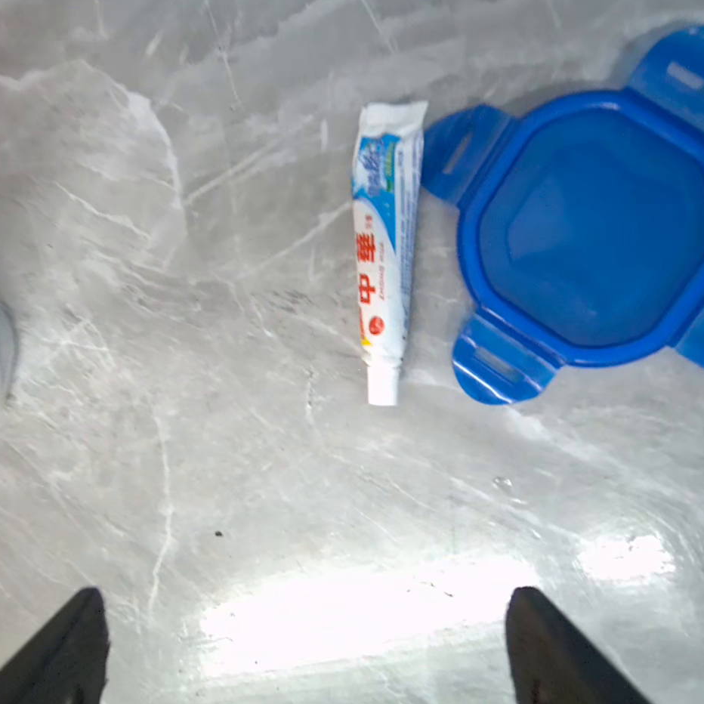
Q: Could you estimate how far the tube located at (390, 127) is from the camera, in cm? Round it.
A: Seen from the camera, the tube located at (390, 127) lies at a depth of 19 centimeters.
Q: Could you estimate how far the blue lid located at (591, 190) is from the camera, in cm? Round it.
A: Seen from the camera, the blue lid located at (591, 190) lies at a depth of 17 centimeters.
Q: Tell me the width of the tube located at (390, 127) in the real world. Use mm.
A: The real width of the tube located at (390, 127) is roughly 21 millimeters.
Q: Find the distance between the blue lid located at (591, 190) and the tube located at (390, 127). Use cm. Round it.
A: Measured point to point, the blue lid located at (591, 190) and the tube located at (390, 127) are 7 centimeters apart.
